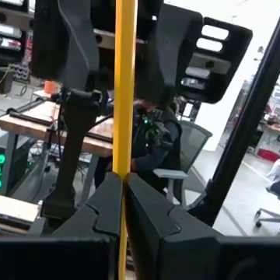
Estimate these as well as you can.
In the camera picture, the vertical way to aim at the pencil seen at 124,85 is up.
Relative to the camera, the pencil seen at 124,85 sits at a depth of 9 cm.
